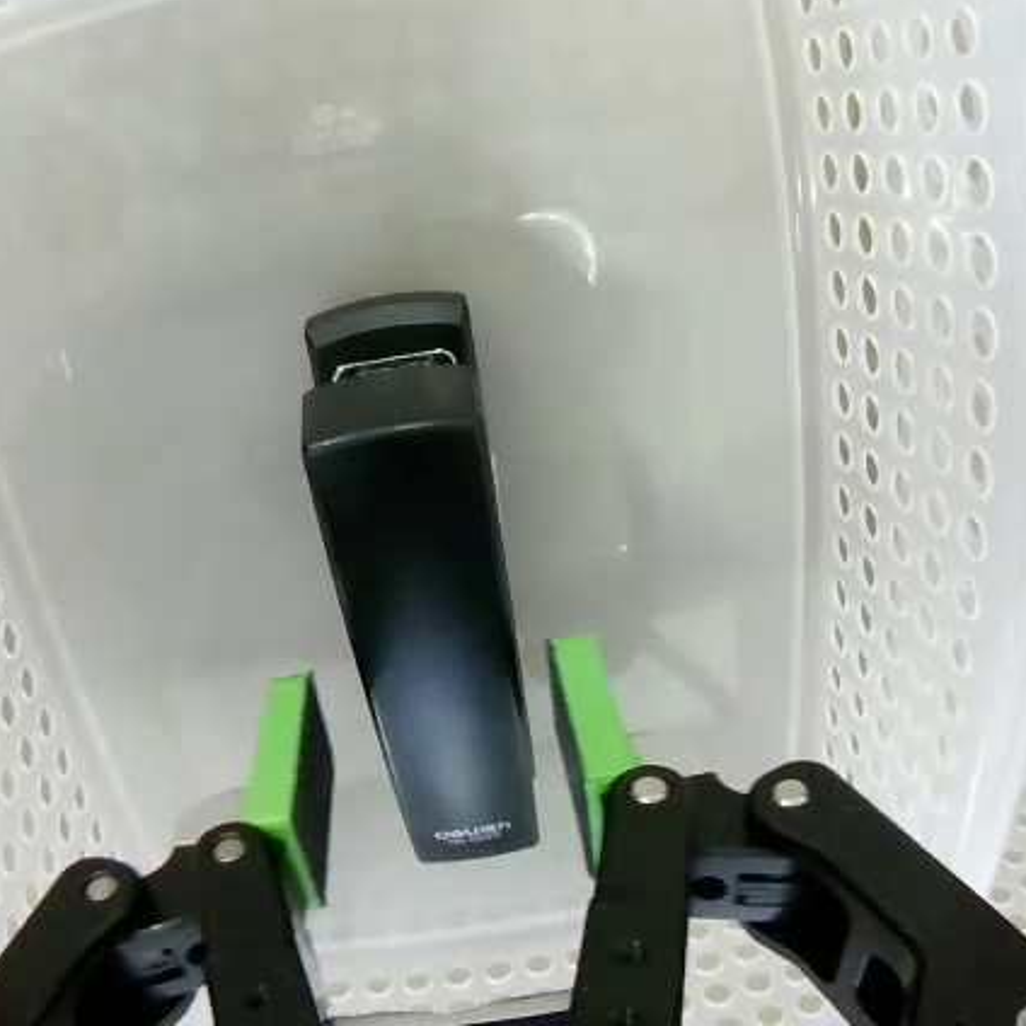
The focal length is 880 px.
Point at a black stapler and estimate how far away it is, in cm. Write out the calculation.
Position in the image: (427, 577)
Endpoints: (336, 590), (504, 566)
Span in pixels = sqrt((504 - 336)**2 + (590 - 566)**2) = 170 px
True span ~ 2.7 cm
Depth = focal length * true span / span in pixels = 880 * 2.7 / 170 = 14.0 cm
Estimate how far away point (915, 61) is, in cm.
11.7
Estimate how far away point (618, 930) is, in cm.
7.9
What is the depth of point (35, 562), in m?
0.191
